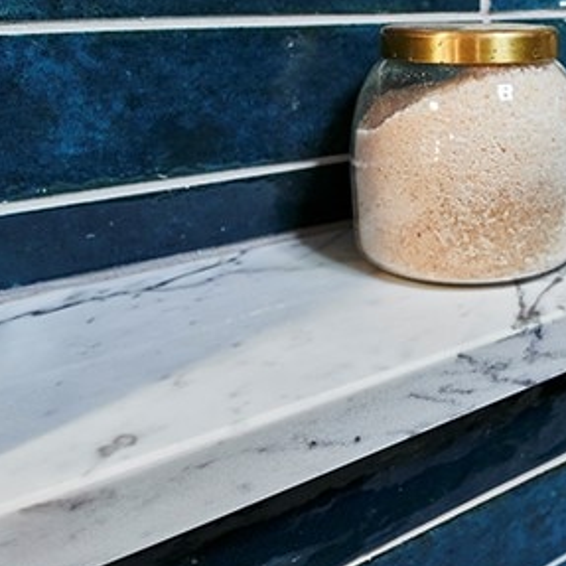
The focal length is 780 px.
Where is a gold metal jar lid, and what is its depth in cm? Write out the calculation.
Position in the image: (470, 44)
Opposite edges: (381, 44), (557, 46)
Apparent size = sqrt((557 - 381)^2 + (46 - 44)^2) = 176 px
Actual size: about 6.4 cm
Distance from the camera = focal length * actual size / apparent size = 780 * 6.4 / 176 = 28.4 cm
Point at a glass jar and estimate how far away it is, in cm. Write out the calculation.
Position in the image: (468, 154)
Opposite edges: (468, 283), (470, 26)
Apparent size = sqrt((470 - 468)^2 + (283 - 26)^2) = 257 px
Actual size: about 9.6 cm
Distance from the camera = focal length * actual size / apparent size = 780 * 9.6 / 257 = 29.1 cm
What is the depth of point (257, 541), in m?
0.266
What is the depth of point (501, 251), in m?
0.297
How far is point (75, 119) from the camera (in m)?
0.304
